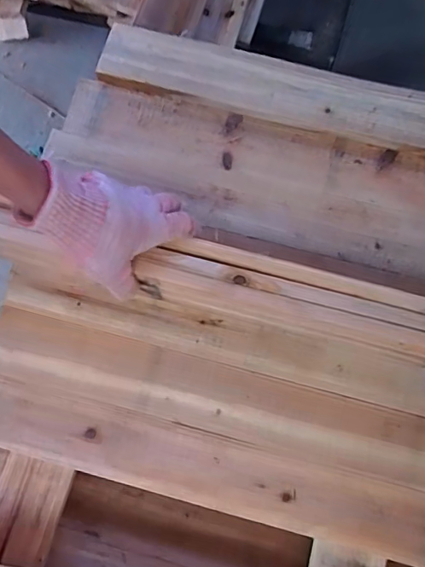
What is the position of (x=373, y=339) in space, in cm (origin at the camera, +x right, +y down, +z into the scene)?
(15.2, 5.4, 44.7)

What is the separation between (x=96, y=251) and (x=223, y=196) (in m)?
0.191

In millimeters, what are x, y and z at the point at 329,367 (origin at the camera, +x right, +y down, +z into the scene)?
(124, 88, 498)

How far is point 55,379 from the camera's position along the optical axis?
0.509 metres

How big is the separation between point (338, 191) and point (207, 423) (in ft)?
0.967

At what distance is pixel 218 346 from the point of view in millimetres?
510

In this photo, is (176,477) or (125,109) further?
(125,109)

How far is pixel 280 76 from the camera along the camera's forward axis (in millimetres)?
555

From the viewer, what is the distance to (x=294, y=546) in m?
0.494

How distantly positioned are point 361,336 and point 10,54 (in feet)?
3.448

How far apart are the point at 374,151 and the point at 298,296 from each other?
22.0cm

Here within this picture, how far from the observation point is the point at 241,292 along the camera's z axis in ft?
1.488

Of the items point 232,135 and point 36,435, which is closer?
point 36,435

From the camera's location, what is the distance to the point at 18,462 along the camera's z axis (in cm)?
51.1

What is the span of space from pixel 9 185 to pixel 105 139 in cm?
21.9

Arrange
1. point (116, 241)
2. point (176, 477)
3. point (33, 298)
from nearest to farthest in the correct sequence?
1. point (116, 241)
2. point (176, 477)
3. point (33, 298)

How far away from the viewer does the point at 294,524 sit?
1.523 ft

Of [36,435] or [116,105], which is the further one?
[116,105]

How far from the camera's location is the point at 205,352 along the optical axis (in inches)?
20.05

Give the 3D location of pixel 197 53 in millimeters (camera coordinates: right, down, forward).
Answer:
(-17, -268, 573)

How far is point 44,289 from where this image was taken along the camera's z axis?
0.531 meters

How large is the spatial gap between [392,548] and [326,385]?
0.558 ft

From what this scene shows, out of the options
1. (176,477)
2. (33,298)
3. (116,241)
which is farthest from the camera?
(33,298)
